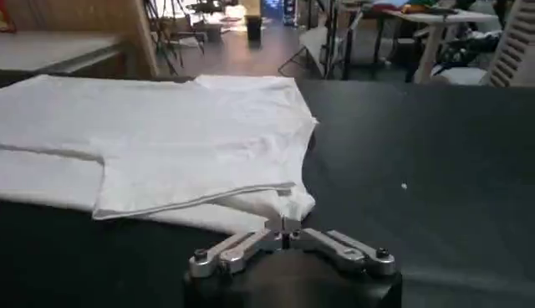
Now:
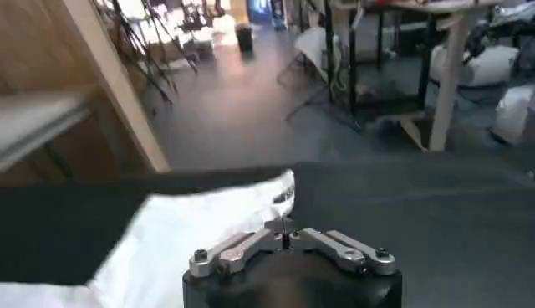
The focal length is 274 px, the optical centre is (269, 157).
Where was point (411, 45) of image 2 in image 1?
[406, 58]
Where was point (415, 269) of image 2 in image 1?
[327, 109]
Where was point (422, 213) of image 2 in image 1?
[340, 96]
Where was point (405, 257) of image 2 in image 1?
[324, 106]
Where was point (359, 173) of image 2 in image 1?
[314, 83]
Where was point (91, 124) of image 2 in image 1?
[120, 63]
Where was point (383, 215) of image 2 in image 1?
[320, 95]
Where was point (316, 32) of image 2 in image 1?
[320, 29]
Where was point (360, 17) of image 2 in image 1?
[359, 20]
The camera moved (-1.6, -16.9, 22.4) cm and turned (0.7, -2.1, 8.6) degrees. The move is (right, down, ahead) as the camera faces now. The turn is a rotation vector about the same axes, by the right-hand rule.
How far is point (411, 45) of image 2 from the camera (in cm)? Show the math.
In image 1: (406, 58)
Lens distortion: small
Corrected for the turn = (406, 58) rotated by (-0.7, 2.1, -8.6) degrees = (402, 40)
Shift in x = 402 − 411 = -9 px, too small to triangulate
Depth by eye ≈ 352.5 cm
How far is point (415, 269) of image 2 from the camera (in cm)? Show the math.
In image 1: (327, 109)
Lens distortion: small
Corrected for the turn = (327, 109) rotated by (-0.7, 2.1, -8.6) degrees = (330, 103)
Shift in y = 103 − 269 = -166 px
Pixels from centre = 103 − 157 = -54 px
Depth = (focal length × move down − pixels from centre × move ahead) / shift = (274 × (-16.9) − (-54) × 22.4) / (-166) = (-4630.6 − (-1209.6)) / (-166) = -3421 / (-166) = 20.6 cm
